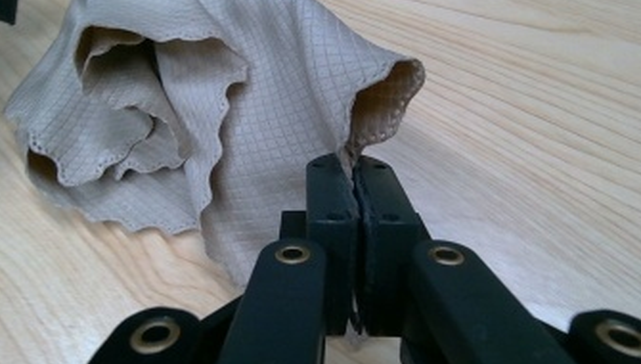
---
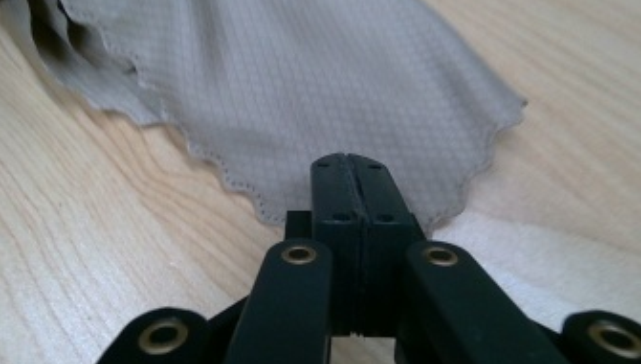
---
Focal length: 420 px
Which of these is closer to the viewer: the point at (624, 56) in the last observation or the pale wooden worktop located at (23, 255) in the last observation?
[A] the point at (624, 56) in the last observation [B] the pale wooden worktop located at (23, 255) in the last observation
B
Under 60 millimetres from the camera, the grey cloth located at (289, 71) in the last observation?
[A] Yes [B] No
B
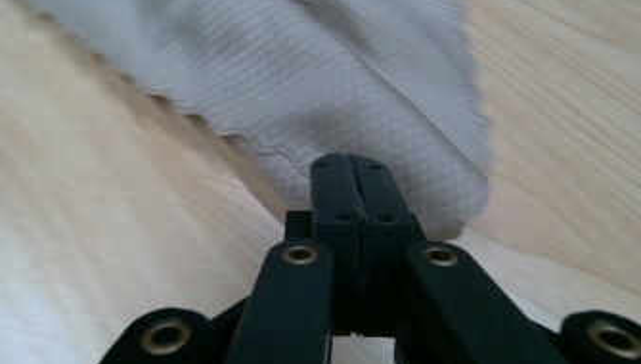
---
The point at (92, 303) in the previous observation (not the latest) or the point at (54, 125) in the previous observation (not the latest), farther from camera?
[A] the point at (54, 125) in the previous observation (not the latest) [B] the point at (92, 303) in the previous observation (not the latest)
A
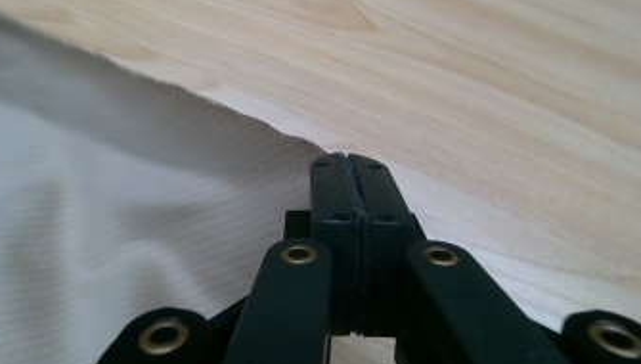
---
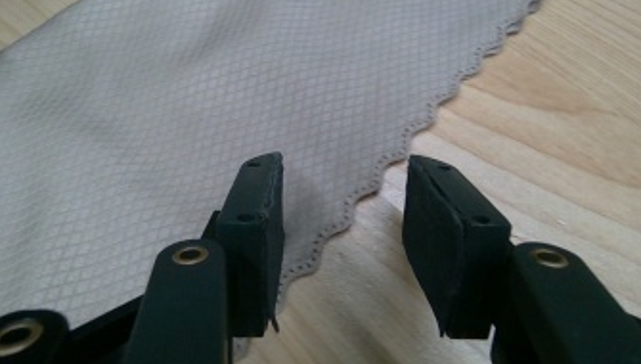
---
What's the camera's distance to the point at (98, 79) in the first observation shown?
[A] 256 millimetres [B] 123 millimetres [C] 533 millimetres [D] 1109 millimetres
B
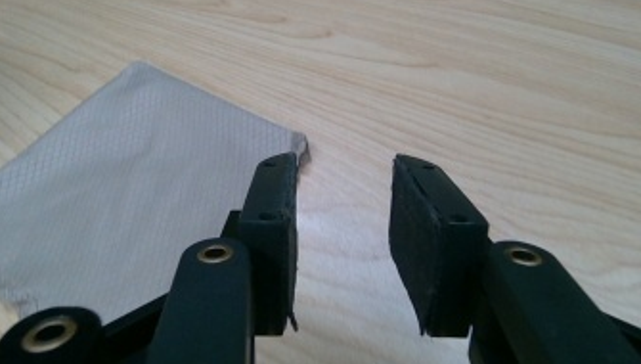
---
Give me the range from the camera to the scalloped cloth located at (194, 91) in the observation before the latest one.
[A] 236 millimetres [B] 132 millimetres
B
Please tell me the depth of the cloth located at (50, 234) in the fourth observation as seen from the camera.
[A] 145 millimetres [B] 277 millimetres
A
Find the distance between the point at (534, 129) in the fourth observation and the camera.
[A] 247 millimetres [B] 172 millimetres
B
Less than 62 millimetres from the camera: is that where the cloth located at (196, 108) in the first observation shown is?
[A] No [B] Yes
A
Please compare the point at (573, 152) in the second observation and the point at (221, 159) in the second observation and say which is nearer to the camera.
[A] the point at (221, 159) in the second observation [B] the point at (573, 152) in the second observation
A
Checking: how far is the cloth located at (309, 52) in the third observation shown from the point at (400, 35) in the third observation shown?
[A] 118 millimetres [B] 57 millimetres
B
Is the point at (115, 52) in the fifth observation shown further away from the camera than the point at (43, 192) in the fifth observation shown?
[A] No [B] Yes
B
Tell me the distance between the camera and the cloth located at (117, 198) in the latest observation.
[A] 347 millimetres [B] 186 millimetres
B
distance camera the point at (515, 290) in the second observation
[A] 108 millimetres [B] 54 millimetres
A
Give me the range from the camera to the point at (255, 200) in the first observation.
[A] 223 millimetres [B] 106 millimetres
B
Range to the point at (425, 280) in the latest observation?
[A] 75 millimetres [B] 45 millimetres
A
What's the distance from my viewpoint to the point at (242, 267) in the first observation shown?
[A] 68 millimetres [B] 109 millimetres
B
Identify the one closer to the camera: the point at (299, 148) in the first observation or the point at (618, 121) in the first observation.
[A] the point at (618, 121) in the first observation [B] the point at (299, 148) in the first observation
B
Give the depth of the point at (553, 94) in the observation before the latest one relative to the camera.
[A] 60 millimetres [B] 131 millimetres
B
